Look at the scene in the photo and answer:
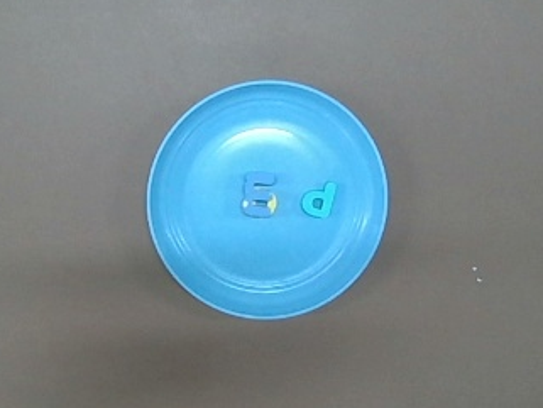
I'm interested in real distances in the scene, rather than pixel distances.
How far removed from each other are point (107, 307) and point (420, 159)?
298 mm

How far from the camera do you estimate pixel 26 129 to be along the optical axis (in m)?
0.537

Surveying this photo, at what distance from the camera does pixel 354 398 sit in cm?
59.6

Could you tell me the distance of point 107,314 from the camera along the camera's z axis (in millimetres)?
563

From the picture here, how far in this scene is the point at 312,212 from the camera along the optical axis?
560 millimetres

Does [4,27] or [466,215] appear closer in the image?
[4,27]

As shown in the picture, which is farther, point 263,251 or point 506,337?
point 506,337

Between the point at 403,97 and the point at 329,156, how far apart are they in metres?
0.081

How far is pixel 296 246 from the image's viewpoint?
56.4 cm

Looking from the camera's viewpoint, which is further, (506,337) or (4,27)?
(506,337)

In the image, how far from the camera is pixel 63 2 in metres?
0.527

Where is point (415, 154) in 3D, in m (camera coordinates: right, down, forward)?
(0.121, -0.041, 0.573)

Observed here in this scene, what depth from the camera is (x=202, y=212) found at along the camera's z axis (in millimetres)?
552

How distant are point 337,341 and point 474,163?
0.636ft

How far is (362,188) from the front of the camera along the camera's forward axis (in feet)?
1.826

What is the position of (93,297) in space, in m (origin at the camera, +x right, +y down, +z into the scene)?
(-0.156, 0.081, 0.560)

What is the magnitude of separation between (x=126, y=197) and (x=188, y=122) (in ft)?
0.279

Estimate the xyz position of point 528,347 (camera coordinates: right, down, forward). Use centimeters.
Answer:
(22.9, 12.9, 60.5)

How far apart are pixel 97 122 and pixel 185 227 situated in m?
0.115

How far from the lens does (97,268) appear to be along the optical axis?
21.95 inches

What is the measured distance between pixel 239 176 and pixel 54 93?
169 mm
